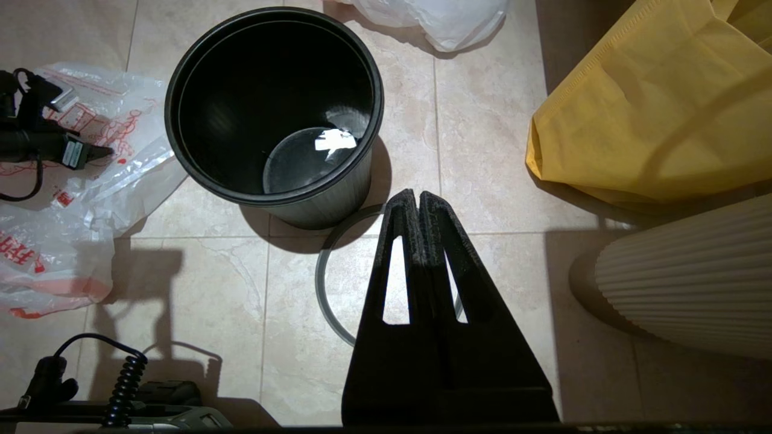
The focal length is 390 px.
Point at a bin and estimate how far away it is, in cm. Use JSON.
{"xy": [241, 78], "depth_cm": 54.4}
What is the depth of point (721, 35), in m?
0.35
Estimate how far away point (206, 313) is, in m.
0.65
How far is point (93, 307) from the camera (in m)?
0.65
